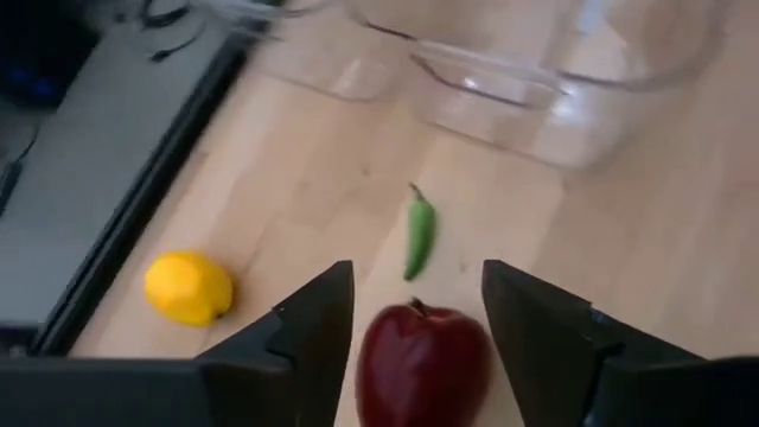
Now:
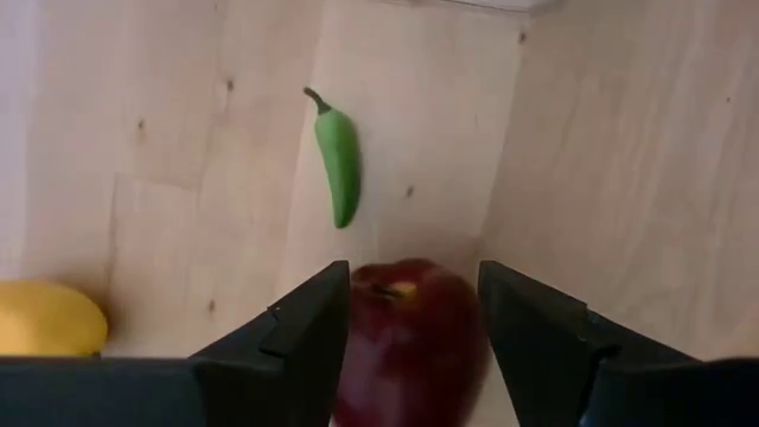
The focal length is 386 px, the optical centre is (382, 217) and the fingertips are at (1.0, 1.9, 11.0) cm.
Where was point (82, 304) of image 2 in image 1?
[224, 277]
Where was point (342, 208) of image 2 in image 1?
[411, 265]
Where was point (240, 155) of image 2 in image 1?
[355, 218]
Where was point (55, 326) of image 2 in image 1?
[208, 285]
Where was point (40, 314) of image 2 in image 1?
[205, 273]
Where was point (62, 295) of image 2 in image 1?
[219, 267]
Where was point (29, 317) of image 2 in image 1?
[199, 272]
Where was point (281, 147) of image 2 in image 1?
[383, 218]
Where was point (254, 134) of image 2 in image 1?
[369, 206]
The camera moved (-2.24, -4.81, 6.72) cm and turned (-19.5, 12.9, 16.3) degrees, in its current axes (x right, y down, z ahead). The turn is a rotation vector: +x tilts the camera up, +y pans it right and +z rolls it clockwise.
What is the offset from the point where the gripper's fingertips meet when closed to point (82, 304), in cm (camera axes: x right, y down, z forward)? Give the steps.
Match in image 1: (224, 277)
Lens distortion: small
Without the rotation = (224, 277) rotated by (19.5, -12.9, -16.3) degrees = (122, 205)
Disparity in y = 205 - 304 = -99 px
Pixels from centre = 205 - 217 = -12 px
Depth = (focal length · move down - pixels from centre · move ahead) / disparity = (386 · (-4.81) - (-12) · 6.72) / (-99) = (-1856.66 - (-80.64)) / (-99) = -1776.02 / (-99) = 17.9 cm
Right of the camera ≈ -14.1 cm
Down from the camera ≈ 4.1 cm
From the fingertips = (right, down, depth) - fingertips = (-14.1, 4.1, 17.9) - (1.0, 1.9, 11.0) = (-15.1, 2.2, 6.9) cm
If I closed now, would that point be between the fingertips? no
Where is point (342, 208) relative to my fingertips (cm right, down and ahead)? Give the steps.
Match in image 1: (411, 265)
Lens distortion: small
Without the rotation = (411, 265) rotated by (19.5, -12.9, -16.3) degrees = (317, 135)
Disparity in y = 135 - 208 = -73 px
Pixels from centre = 135 - 217 = -82 px
Depth = (focal length · move down - pixels from centre · move ahead) / disparity = (386 · (-4.81) - (-82) · 6.72) / (-73) = (-1856.66 - (-551.04)) / (-73) = -1305.62 / (-73) = 17.9 cm
Right of the camera = (x - centre x) · depth / focal length = (342 - 382) · 17.9 / 386 = -1.9 cm
Down from the camera = (y - centre y) · depth / focal length = (208 - 217) · 17.9 / 386 = -0.4 cm
From the fingertips = (right, down, depth) - fingertips = (-1.9, -0.4, 17.9) - (1.0, 1.9, 11.0) = (-2.9, -2.3, 6.9) cm
If I closed now, would that point be between the fingertips? no
